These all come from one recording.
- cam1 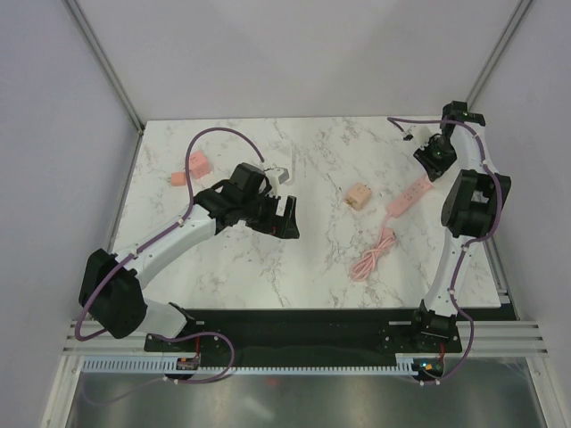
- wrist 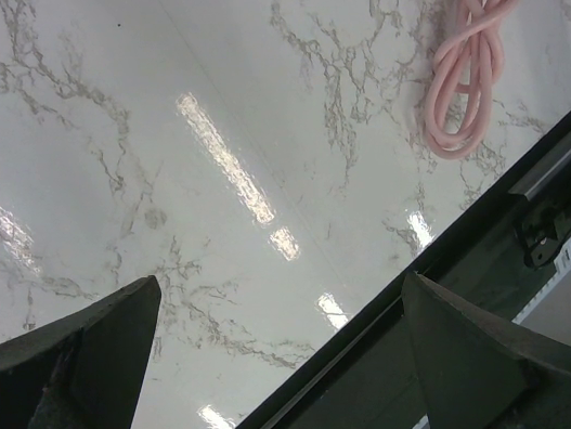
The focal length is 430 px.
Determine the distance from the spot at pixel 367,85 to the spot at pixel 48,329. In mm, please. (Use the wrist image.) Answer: 273
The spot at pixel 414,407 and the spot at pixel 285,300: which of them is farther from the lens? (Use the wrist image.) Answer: spot at pixel 414,407
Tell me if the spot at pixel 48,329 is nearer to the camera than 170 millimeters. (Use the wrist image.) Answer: Yep.
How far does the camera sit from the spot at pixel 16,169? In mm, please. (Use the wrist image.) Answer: 226
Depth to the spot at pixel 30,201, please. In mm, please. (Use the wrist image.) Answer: 231
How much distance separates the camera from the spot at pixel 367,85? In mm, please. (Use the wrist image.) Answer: 313
